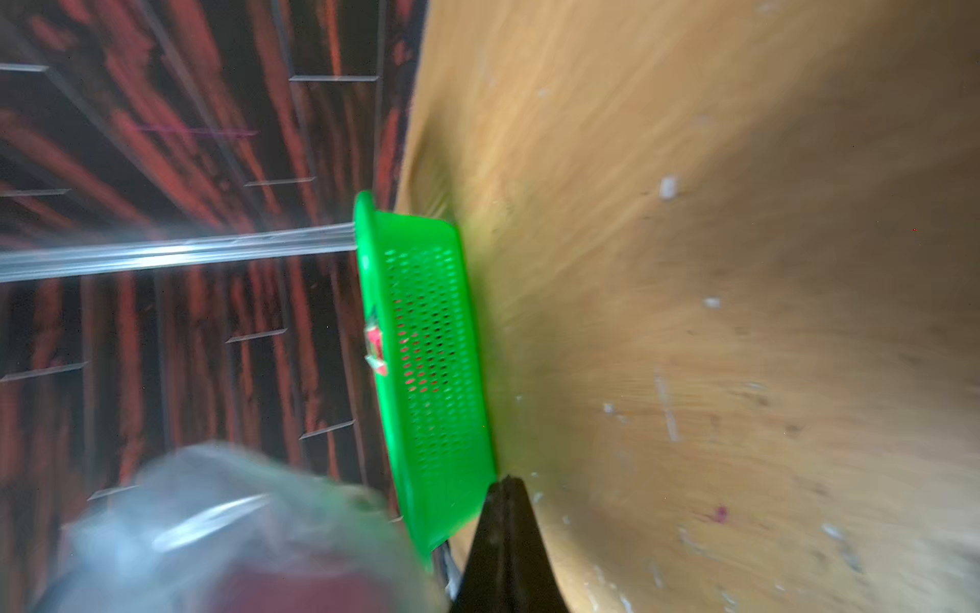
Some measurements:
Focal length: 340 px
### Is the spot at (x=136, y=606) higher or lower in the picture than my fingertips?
lower

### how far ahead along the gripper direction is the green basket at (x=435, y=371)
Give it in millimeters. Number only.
214

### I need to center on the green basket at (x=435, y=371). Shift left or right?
left

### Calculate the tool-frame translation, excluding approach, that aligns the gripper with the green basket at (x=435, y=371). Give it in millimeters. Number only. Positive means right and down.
(-63, 121)

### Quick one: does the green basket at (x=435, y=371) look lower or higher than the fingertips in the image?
higher

